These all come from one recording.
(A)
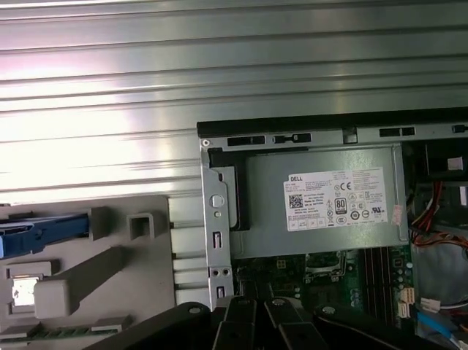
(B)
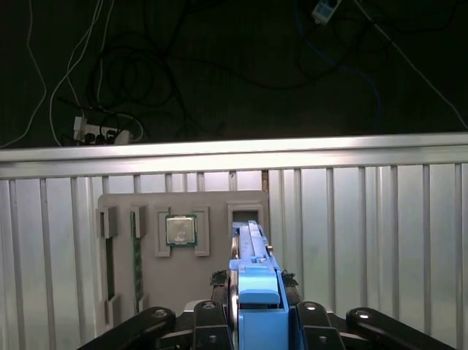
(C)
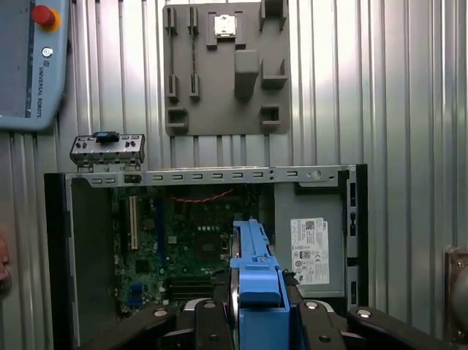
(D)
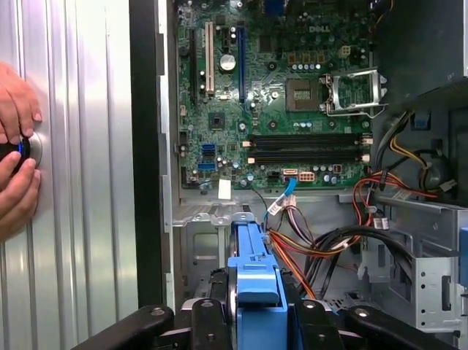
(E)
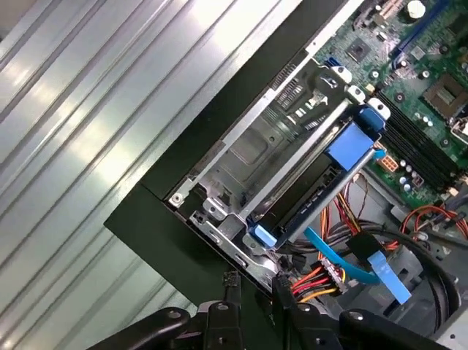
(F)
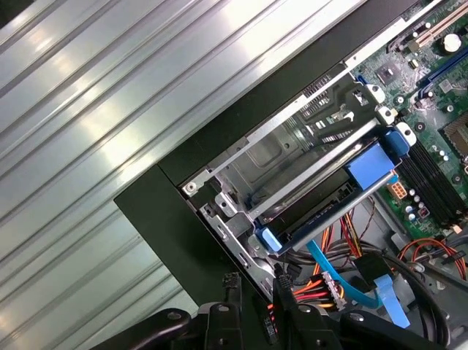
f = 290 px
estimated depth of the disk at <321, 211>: 20 cm.
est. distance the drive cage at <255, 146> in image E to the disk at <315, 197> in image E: 16 cm.
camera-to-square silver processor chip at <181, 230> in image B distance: 34 cm.
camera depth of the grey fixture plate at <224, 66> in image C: 48 cm.
